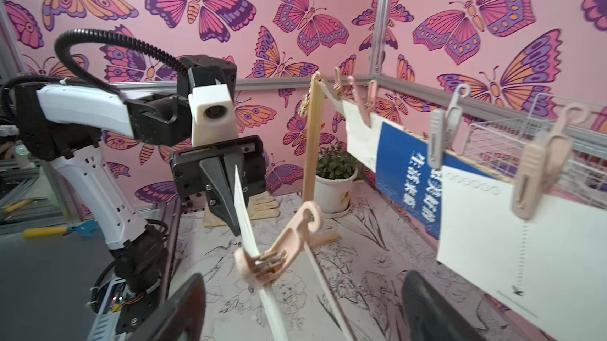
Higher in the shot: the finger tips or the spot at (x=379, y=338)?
The finger tips are higher in the shot.
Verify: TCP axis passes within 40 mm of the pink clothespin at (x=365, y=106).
no
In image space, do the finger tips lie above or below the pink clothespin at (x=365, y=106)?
The finger tips appear below the pink clothespin at (x=365, y=106) in the image.
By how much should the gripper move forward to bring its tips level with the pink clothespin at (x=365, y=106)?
The pink clothespin at (x=365, y=106): 259 mm.
